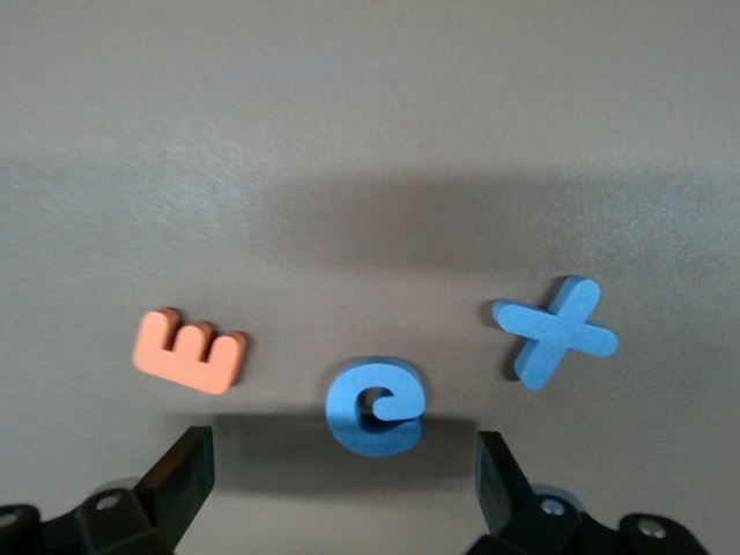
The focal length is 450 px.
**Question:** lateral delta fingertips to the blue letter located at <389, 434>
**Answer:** 0.015 m to the right.

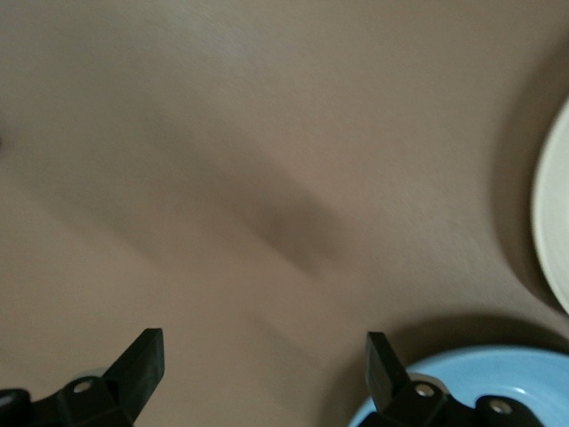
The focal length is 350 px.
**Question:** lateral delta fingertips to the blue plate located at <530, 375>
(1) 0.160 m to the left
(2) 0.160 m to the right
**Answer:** 2

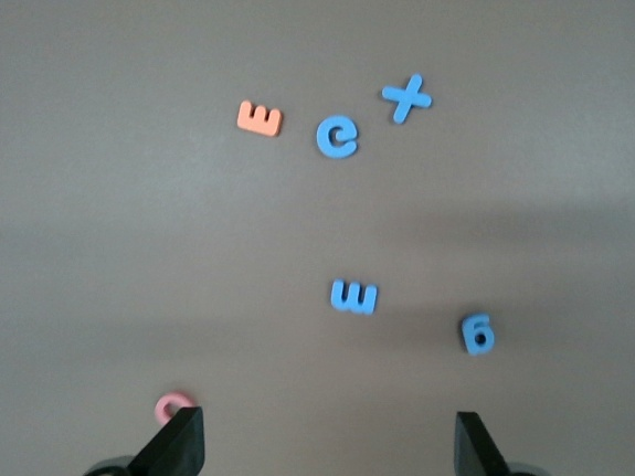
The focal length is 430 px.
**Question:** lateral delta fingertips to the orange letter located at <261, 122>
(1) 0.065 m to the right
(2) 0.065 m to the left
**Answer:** 2

